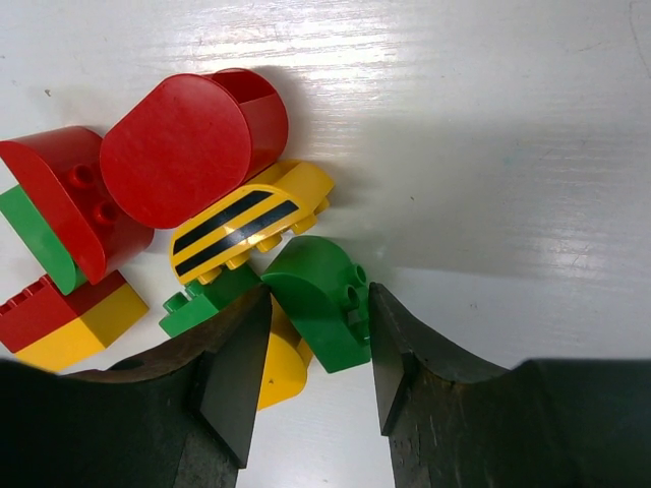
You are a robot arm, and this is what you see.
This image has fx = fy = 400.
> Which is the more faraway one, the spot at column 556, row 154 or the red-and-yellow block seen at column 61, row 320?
red-and-yellow block seen at column 61, row 320
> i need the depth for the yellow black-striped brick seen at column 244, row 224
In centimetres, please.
13.3
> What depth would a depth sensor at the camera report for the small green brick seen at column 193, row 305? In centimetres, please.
15.7
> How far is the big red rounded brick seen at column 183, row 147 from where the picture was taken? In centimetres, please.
12.6
